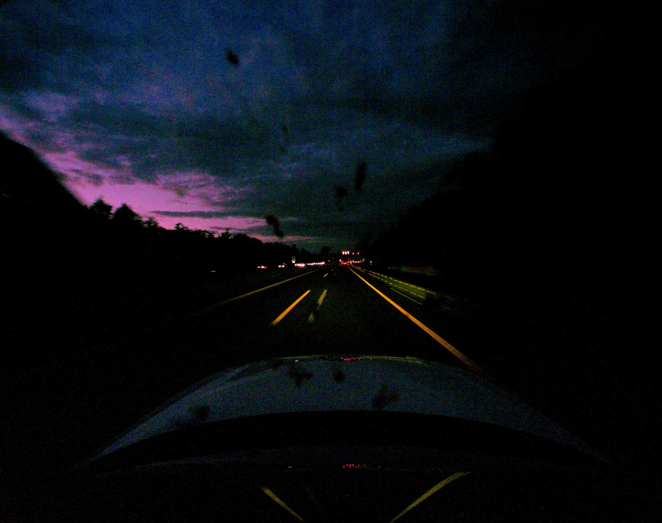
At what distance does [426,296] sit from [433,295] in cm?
57

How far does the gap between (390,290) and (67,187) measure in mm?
14421

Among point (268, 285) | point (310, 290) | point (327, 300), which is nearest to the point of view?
point (327, 300)

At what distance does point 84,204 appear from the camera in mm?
10837

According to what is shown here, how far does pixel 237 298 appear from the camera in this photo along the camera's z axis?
10287mm

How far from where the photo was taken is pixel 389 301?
909cm

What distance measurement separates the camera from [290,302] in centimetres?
933

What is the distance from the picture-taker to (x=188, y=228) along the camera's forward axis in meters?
79.0

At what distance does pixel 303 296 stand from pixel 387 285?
625 cm

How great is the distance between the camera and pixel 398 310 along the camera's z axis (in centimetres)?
749

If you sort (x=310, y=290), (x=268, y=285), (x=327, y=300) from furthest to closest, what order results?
(x=268, y=285) > (x=310, y=290) > (x=327, y=300)

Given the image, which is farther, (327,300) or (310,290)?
(310,290)

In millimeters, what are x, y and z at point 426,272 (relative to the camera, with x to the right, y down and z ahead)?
(6613, 921, 17933)

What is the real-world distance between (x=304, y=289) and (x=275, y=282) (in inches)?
204

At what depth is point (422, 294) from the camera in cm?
915

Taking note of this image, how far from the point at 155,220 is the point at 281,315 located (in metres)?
62.7

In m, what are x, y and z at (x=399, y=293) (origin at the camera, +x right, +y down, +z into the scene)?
(2.93, 1.49, 11.35)

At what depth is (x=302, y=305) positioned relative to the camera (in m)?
8.70

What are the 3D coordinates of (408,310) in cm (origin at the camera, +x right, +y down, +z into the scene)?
(218, 149, 745)

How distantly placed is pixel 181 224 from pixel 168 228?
633 cm

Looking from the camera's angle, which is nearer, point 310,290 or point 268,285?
point 310,290

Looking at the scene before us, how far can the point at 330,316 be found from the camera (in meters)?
6.76
